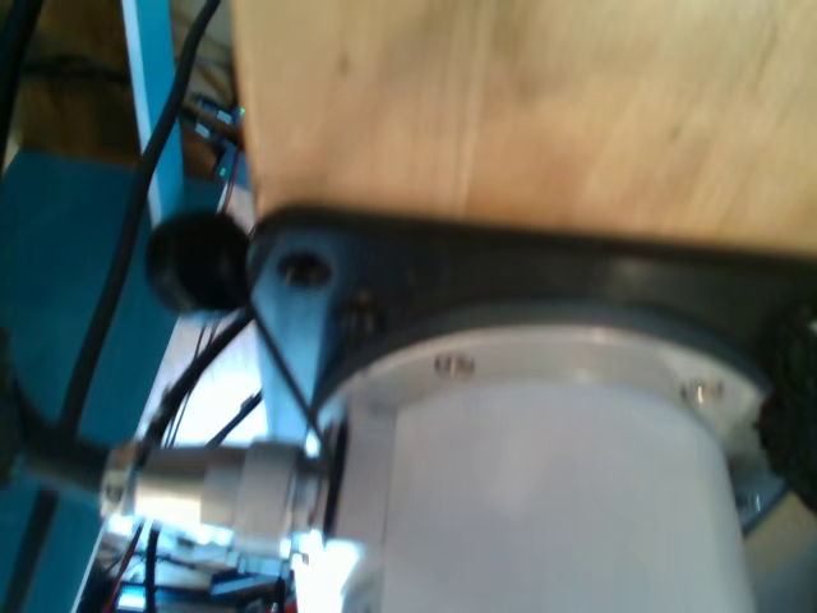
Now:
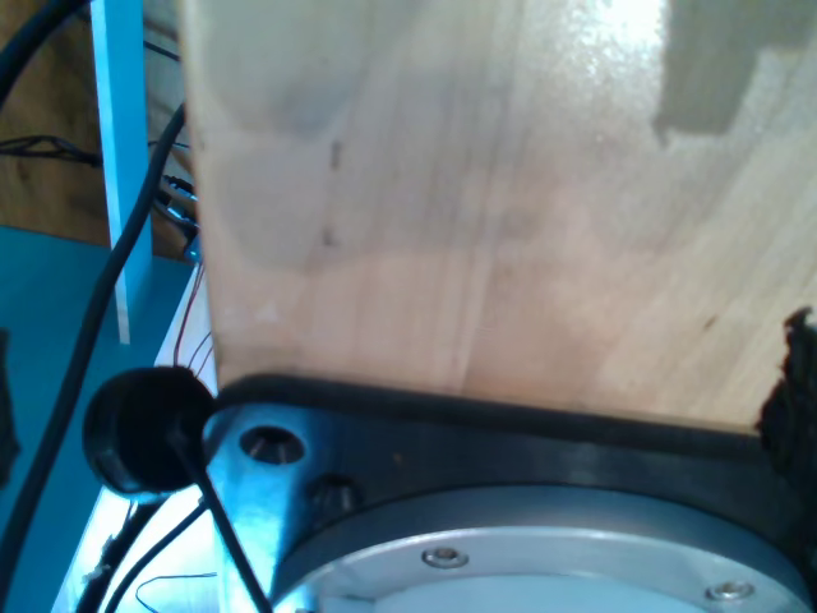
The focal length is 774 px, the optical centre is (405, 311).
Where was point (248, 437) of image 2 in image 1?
[284, 263]
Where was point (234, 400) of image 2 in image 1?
[271, 226]
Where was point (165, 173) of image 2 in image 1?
[192, 86]
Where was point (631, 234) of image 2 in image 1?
[602, 48]
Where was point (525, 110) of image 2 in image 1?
out of view
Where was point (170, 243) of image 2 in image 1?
[200, 162]
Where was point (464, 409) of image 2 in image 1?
[467, 228]
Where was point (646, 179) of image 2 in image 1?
out of view
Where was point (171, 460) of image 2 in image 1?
[221, 287]
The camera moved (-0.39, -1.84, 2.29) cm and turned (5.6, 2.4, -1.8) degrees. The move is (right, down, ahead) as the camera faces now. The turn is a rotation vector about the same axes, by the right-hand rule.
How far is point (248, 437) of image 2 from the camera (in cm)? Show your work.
In image 1: (284, 263)
Lens distortion: small
Corrected for the turn = (284, 263) rotated by (-5.6, -2.4, 1.8) degrees = (251, 334)
Shift in y = 334 - 437 = -103 px
Pixels from centre = 334 - 311 = 23 px
Depth = (focal length * move down - pixels from centre * move ahead) / shift = (774 * (-1.84) - 23 * 2.29) / (-103) = (-1424.16 - 52.67) / (-103) = -1476.83 / (-103) = 14.3 cm
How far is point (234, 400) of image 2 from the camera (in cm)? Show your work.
In image 1: (271, 226)
Lens distortion: small
Corrected for the turn = (271, 226) rotated by (-5.6, -2.4, 1.8) degrees = (240, 297)
Shift in y = 297 - 400 = -103 px
Pixels from centre = 297 - 311 = -14 px
Depth = (focal length * move down - pixels from centre * move ahead) / shift = (774 * (-1.84) - (-14) * 2.29) / (-103) = (-1424.16 - (-32.06)) / (-103) = -1392.1 / (-103) = 13.5 cm
